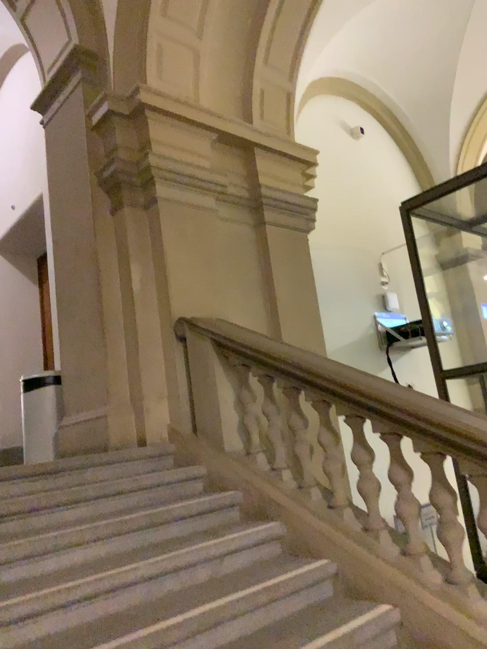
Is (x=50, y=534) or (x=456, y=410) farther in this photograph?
(x=50, y=534)

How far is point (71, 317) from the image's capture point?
13.6 feet

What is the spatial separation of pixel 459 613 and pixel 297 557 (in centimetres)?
81

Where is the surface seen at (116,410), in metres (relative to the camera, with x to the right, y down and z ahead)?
(-0.84, 0.63, 3.62)

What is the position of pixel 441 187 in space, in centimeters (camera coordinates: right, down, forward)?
(168, -110, 456)

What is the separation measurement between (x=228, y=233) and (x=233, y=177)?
498mm

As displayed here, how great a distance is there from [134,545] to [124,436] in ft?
3.90

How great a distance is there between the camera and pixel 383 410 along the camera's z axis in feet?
8.13

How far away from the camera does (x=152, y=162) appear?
3961 millimetres

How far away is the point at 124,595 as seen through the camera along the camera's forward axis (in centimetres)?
213

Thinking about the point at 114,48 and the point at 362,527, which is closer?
the point at 362,527

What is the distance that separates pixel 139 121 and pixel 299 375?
2.41 m

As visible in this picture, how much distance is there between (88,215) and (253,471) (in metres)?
2.27

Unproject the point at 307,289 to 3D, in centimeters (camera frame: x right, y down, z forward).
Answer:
(56, -25, 469)

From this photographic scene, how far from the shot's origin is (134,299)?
12.4 ft

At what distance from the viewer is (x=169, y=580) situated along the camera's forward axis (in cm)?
231

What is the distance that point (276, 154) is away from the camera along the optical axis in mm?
4770

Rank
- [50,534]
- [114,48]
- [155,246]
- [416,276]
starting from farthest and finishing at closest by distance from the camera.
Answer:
1. [416,276]
2. [114,48]
3. [155,246]
4. [50,534]

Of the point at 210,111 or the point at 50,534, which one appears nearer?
the point at 50,534

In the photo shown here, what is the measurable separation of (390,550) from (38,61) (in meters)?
4.66

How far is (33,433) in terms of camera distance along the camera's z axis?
4309 mm

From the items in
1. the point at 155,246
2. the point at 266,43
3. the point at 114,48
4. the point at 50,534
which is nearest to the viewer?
the point at 50,534

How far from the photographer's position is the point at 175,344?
370 centimetres
